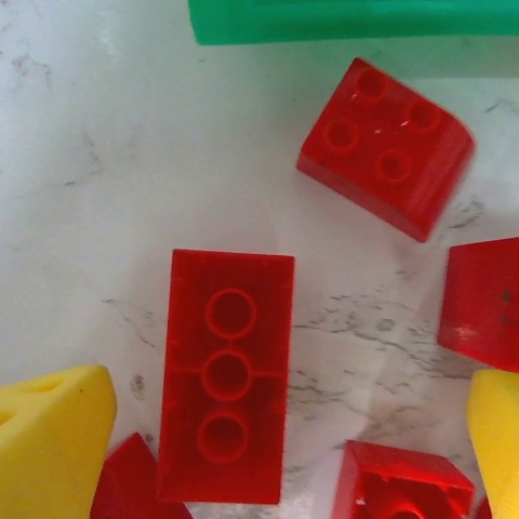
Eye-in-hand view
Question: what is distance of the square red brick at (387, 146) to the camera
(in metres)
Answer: 0.115

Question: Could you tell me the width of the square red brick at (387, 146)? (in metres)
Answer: 0.045

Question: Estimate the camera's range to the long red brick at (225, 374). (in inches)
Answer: 4.0

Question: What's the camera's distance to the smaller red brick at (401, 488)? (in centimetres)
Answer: 11.1

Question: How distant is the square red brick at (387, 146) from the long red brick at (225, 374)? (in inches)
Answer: 2.9

